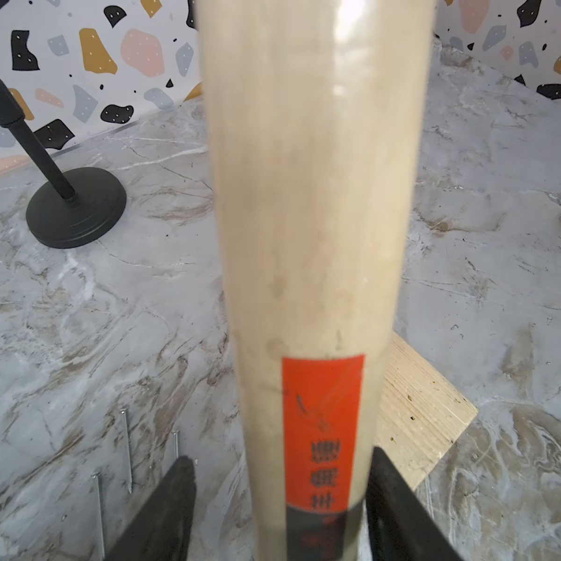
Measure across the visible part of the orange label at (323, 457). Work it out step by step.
Physical span ≈ 1.4 cm
Edge pixels: (284, 457), (354, 457)
Span in the image = 354 − 284 = 70 px
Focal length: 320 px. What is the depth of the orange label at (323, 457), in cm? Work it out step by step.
Depth = focal length × physical span ÷ span in the image = 320 × 1.4 ÷ 70 = 6.4 cm
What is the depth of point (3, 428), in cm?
26.7
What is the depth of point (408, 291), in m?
0.302
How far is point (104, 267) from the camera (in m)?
0.340
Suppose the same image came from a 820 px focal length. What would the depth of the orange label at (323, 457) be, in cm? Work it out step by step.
Depth = focal length × physical span ÷ span in the image = 820 × 1.4 ÷ 70 = 16.4 cm
